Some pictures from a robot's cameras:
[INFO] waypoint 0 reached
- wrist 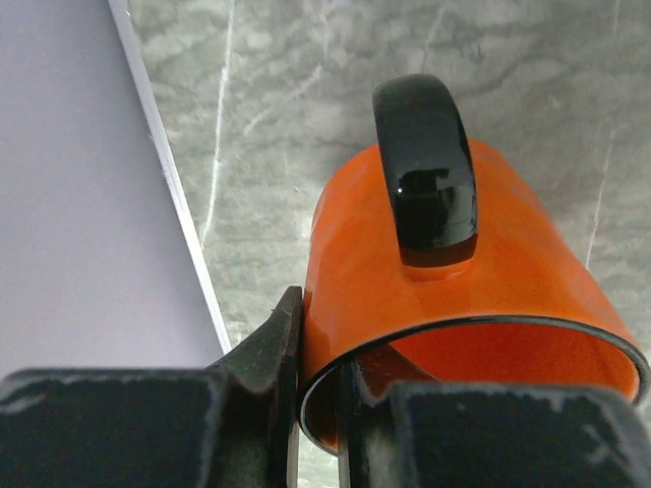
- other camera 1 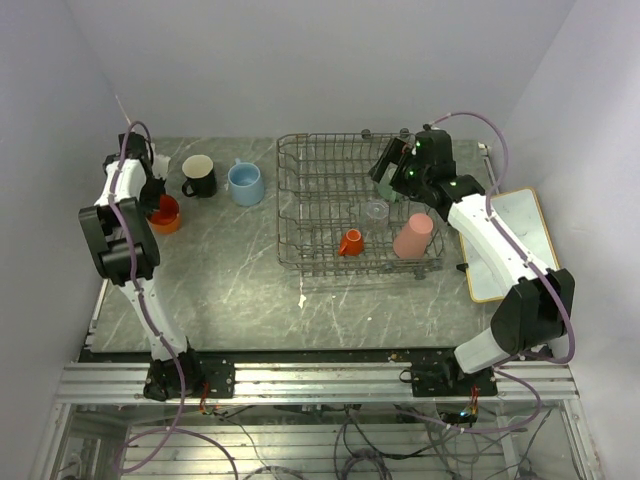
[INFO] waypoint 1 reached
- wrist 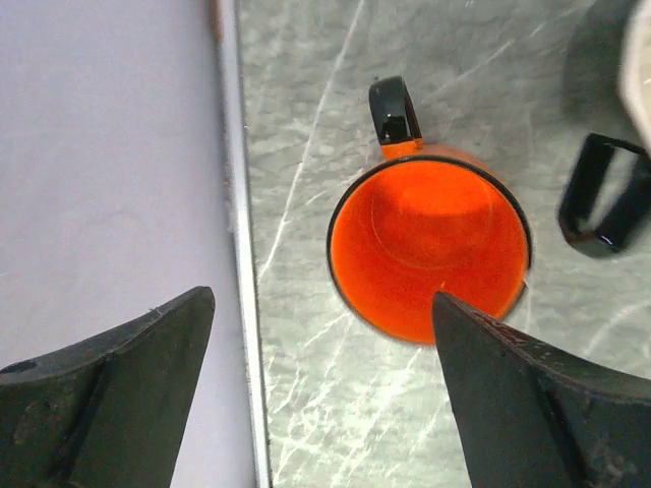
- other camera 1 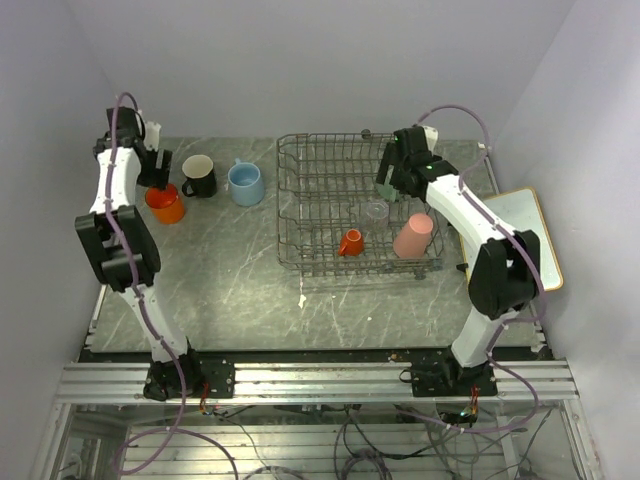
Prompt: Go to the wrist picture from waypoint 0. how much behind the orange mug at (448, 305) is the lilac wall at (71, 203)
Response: 10.2 centimeters farther.

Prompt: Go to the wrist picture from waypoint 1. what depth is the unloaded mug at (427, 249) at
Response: Roughly 25.1 centimeters.

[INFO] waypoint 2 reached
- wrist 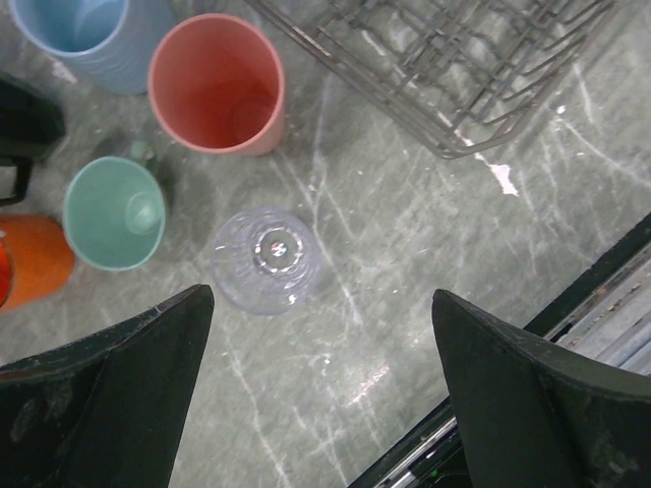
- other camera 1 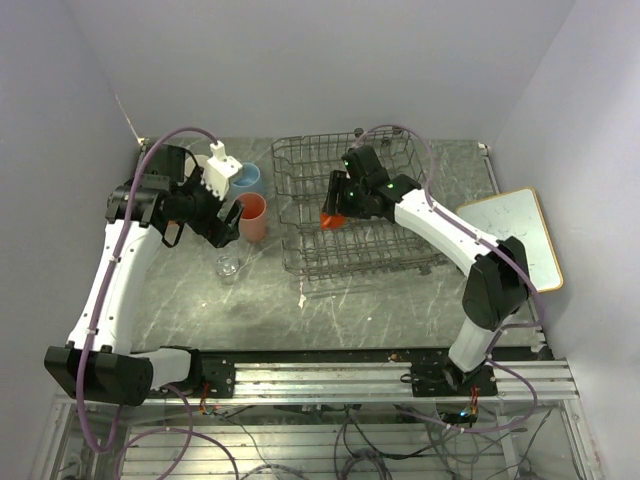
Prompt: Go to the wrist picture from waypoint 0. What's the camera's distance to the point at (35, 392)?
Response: About 3.3 centimeters from the camera.

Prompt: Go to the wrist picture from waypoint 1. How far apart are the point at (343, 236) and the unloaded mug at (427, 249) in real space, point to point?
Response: 8.1 centimeters

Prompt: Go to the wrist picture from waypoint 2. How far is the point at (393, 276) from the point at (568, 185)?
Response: Approximately 19.0 centimeters.

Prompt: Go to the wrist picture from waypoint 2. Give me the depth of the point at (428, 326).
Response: About 39.8 centimeters from the camera.

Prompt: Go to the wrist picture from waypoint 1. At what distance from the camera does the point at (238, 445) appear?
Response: Roughly 37.6 centimeters from the viewpoint.

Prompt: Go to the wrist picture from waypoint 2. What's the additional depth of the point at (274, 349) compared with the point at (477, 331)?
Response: Roughly 29.3 centimeters farther from the camera.

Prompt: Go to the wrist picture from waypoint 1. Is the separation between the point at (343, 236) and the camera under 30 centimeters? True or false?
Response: True

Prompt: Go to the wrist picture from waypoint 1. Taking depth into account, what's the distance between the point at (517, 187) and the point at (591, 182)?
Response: Around 5.6 centimeters, point to point.

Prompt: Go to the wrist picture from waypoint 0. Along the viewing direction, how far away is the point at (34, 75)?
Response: Roughly 16.3 centimeters.

